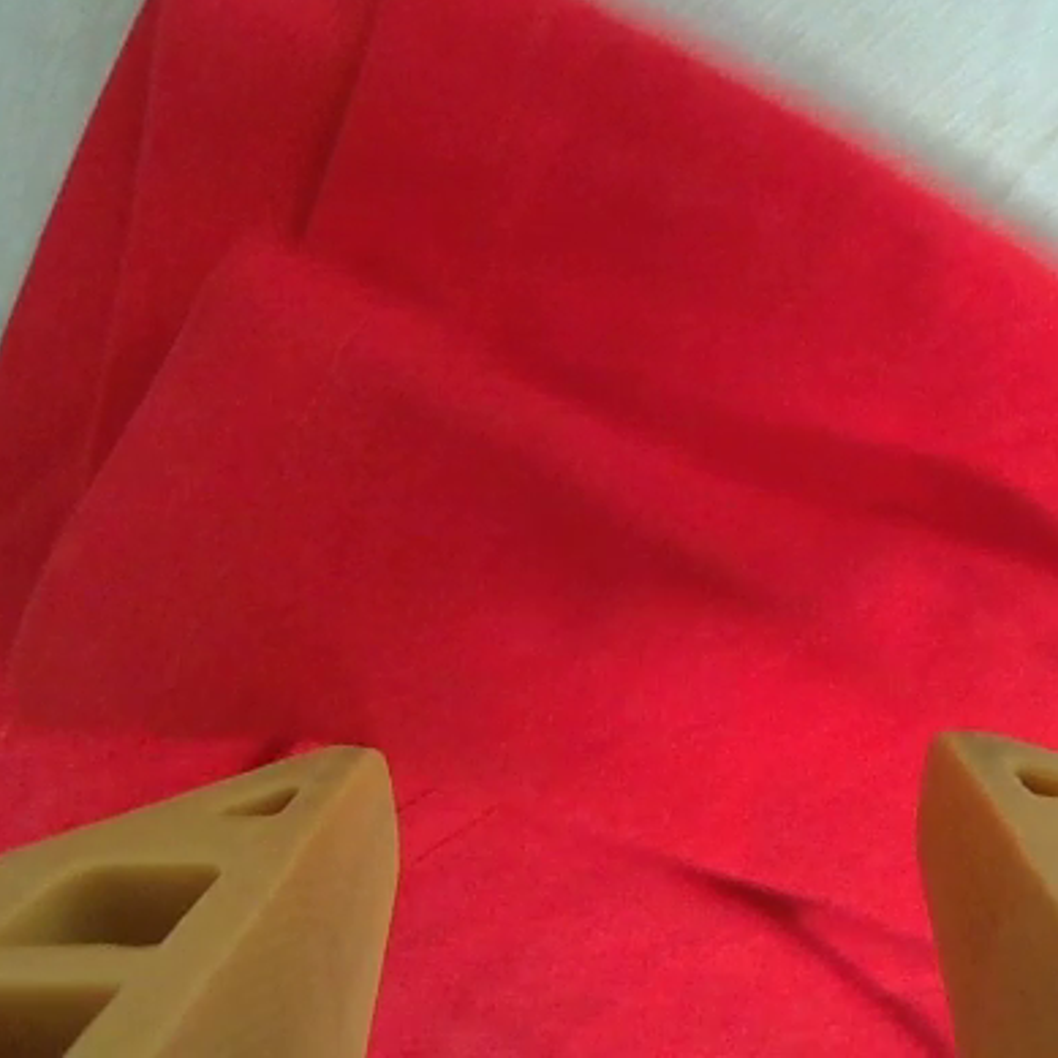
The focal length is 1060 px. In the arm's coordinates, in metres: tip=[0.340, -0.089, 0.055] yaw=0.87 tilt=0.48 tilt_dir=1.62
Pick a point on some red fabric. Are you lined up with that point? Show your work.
Red fabric: pixel (490, 403)
Where the gripper would land: (542, 650)
Offset right in the picture ≈ -0.006 m
Offset up in the picture ≈ 0.030 m
Picture right, in the arm's axes = (cos(yaw), sin(yaw)) = (cos(0.87), sin(0.87)) = (0.645, 0.764)
Picture up, in the arm's axes = (-sin(yaw), cos(yaw)) = (-0.764, 0.645)
Move = offset right × picture right + offset up × picture up = -0.006 × (0.645, 0.764) + 0.030 × (-0.764, 0.645) = (-0.027, 0.015) m
Goal = tip + move = (0.340, -0.089) + (-0.027, 0.015) = (0.313, -0.074) m
Distance to move = √((-0.027)² + 0.015²) = 0.031 m
Lined up (within 0.02 m)? 0.031 ≥ 0.02, so no
